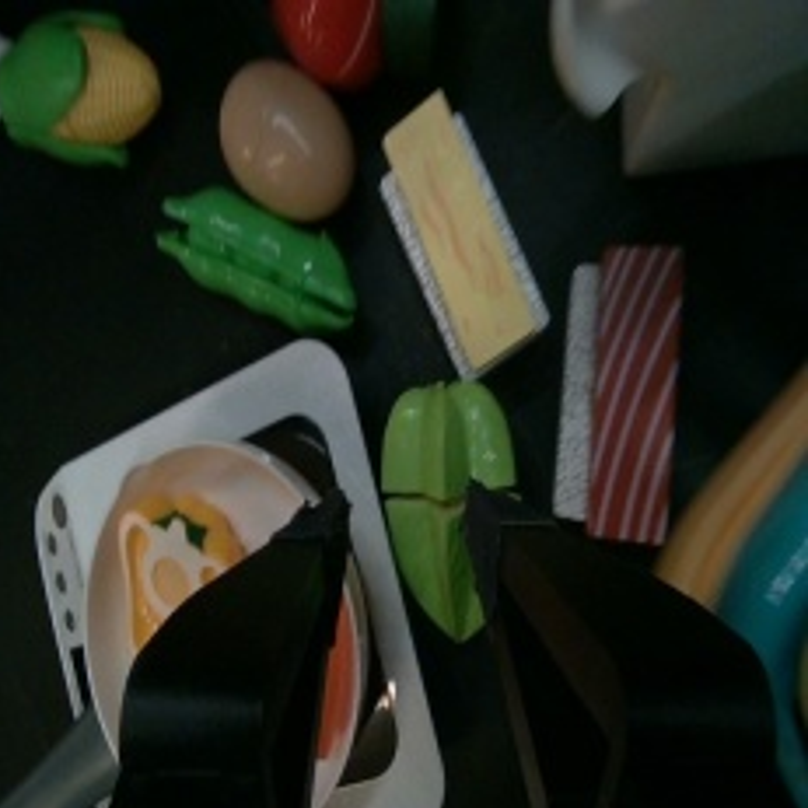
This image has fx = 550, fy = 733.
(1) If your eyes travel up the frame, which of the starfruit or the red tomato near (334,33) is the final one they meet?
Solution: The red tomato
(2) If sunlight bounced off a mirror at the starfruit and landed on the red-and-white bacon strip, which way in the frame would the reflected light travel, left or right?
Solution: Right
(3) To slide the brown egg near (288,138) away from the red-and-white bacon strip, which way should I push it, left or right, from the camera's view?
Solution: Left
(4) In a coordinate system for this image where y increases upward, would the starfruit get a higher y value than the red tomato near (334,33)?
Solution: No
